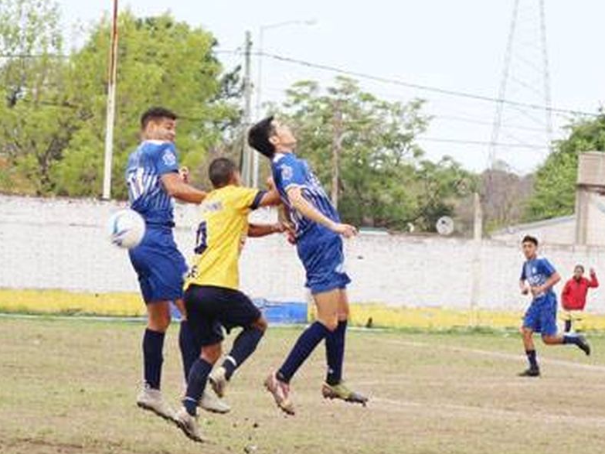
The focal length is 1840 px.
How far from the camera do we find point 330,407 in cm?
1891

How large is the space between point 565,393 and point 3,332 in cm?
1237

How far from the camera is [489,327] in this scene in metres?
44.6

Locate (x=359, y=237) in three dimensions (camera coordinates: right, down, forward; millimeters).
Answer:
(1498, 283, 48138)

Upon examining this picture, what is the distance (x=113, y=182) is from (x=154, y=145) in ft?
193

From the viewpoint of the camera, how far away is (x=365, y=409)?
18666 millimetres

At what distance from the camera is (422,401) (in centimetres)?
2045

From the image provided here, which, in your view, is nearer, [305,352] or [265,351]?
[305,352]

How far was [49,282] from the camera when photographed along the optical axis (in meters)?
45.9

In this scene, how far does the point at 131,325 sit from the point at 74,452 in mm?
24689

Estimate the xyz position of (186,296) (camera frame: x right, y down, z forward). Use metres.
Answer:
(-0.89, 0.53, 14.14)

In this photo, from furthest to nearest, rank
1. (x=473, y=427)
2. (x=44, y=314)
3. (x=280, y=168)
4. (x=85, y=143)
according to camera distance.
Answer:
(x=85, y=143)
(x=44, y=314)
(x=473, y=427)
(x=280, y=168)

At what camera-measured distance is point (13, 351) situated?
26413 millimetres

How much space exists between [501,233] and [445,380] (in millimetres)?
44787

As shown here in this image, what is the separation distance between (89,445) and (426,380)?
34.9ft

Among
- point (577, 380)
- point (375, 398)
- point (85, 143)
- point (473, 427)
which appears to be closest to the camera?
point (473, 427)

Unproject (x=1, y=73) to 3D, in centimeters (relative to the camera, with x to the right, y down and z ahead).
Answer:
(-1176, -597, 7199)

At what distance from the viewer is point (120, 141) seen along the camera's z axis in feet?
232

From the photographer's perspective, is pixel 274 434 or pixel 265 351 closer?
pixel 274 434

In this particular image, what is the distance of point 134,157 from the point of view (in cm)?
1466

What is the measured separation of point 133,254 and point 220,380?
1.23m

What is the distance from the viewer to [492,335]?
41.7m

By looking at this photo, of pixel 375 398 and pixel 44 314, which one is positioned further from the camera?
pixel 44 314
